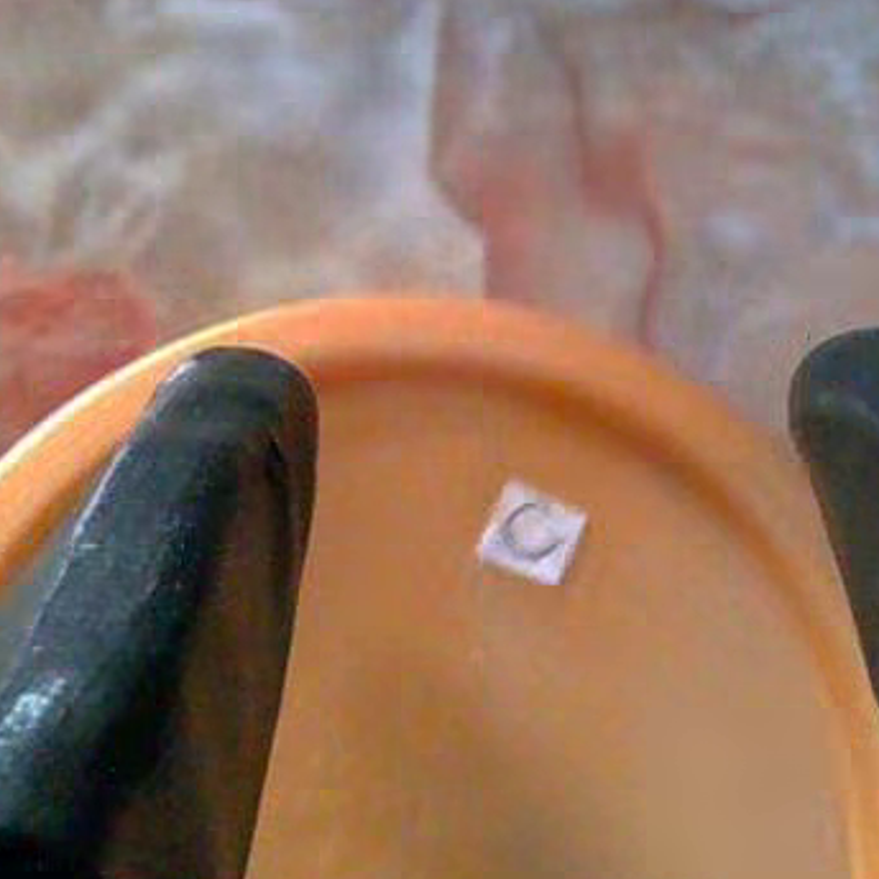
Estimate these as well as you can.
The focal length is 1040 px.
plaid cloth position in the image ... no plaid cloth in view
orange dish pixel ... (560, 724)
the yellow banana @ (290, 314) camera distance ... no yellow banana in this image
